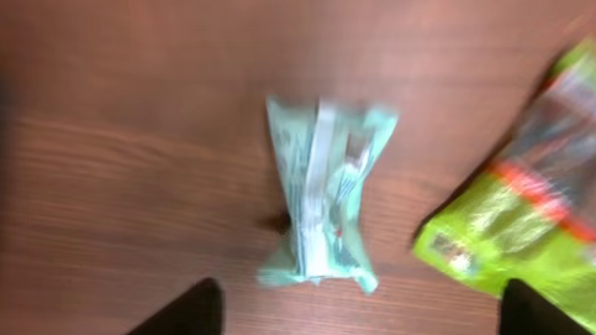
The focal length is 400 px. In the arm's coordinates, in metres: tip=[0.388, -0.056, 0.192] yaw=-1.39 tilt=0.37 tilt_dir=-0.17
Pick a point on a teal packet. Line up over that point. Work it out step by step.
Teal packet: pixel (323, 188)
Where the gripper would land: (320, 184)
Gap right in the picture: about 0.003 m
Gap up in the picture: about -0.003 m
Picture right, in the arm's axes = (cos(yaw), sin(yaw)) = (cos(-1.39), sin(-1.39)) = (0.180, -0.984)
Picture up, in the arm's axes = (-sin(yaw), cos(yaw)) = (0.984, 0.180)
Move = gap right * picture right + gap up * picture up = 0.003 * (0.180, -0.984) + (-0.003) * (0.984, 0.180) = (-0.002, -0.003) m
Goal = tip + move = (0.388, -0.056) + (-0.002, -0.003) = (0.386, -0.059) m
Length of the move = sqrt((-0.002)^2 + (-0.003)^2) = 0.004 m
Lined up already (within 0.02 m)? 0.004 < 0.02, so yes
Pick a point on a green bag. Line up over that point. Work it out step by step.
Green bag: pixel (552, 194)
Where the gripper would land: (320, 184)
Gap right in the picture: about 0.159 m
Gap up in the picture: about -0.009 m
Picture right, in the arm's axes = (cos(yaw), sin(yaw)) = (cos(-1.39), sin(-1.39)) = (0.180, -0.984)
Picture up, in the arm's axes = (-sin(yaw), cos(yaw)) = (0.984, 0.180)
Move = gap right * picture right + gap up * picture up = 0.159 * (0.180, -0.984) + (-0.009) * (0.984, 0.180) = (0.020, -0.158) m
Goal = tip + move = (0.388, -0.056) + (0.020, -0.158) = (0.408, -0.214) m
Length of the move = sqrt(0.020^2 + (-0.158)^2) = 0.159 m
Lined up already (within 0.02 m)? 0.159 >= 0.02, so no
